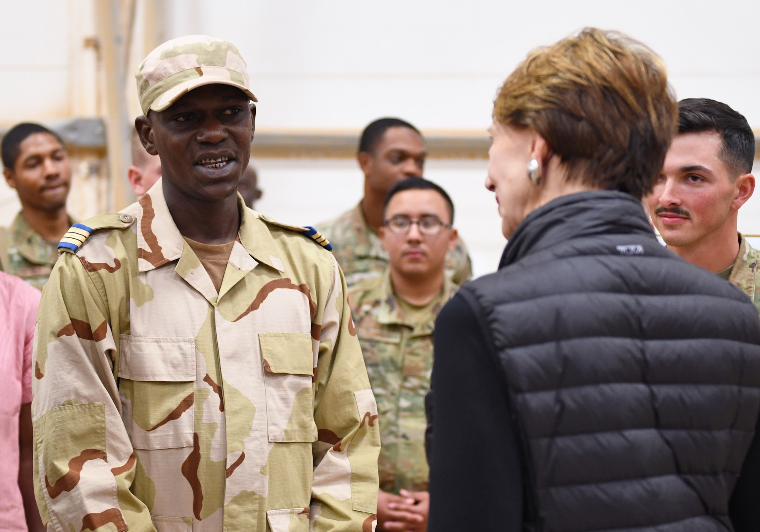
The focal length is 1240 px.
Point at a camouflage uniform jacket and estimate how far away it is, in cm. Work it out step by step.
Location: (397, 376)
Edges: (387, 271), (408, 488)
Size in the image = sqrt((408 - 387)**2 + (488 - 271)**2) = 218 px
True size ~ 46.7 cm
Depth = focal length * true size / size in the image = 1240 * 46.7 / 218 = 265.6 cm
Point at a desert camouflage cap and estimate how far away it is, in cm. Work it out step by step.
Location: (189, 70)
Edges: (137, 82), (241, 57)
Size in the image = sqrt((241 - 137)**2 + (82 - 57)**2) = 107 px
True size ~ 16.4 cm
Depth = focal length * true size / size in the image = 1240 * 16.4 / 107 = 190.1 cm
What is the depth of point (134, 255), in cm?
190.8
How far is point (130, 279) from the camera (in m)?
1.891
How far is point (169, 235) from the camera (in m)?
1.924
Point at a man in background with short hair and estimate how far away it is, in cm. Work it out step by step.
Location: (365, 218)
Edges: (374, 276), (391, 117)
Size in the image = sqrt((391 - 374)**2 + (276 - 117)**2) = 160 px
True size ~ 40.2 cm
Depth = focal length * true size / size in the image = 1240 * 40.2 / 160 = 311.6 cm
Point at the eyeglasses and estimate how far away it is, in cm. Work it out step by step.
Location: (421, 225)
Edges: (383, 223), (450, 225)
Size in the image = sqrt((450 - 383)**2 + (225 - 223)**2) = 67 px
True size ~ 15.0 cm
Depth = focal length * true size / size in the image = 1240 * 15.0 / 67 = 277.6 cm
